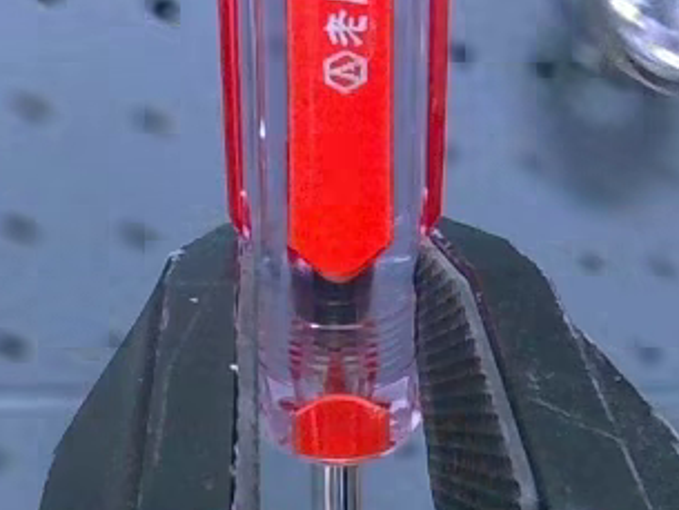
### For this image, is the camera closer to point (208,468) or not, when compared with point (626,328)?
Yes.

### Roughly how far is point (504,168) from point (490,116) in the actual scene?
1.4 centimeters.

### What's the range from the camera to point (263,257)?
9.4 centimeters.

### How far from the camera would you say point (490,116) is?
22.7 centimeters.

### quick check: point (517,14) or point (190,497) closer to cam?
Point (190,497).

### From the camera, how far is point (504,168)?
23.2 centimeters.

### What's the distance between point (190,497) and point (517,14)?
18.8 centimeters.

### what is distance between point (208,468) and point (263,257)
3.4 centimeters.

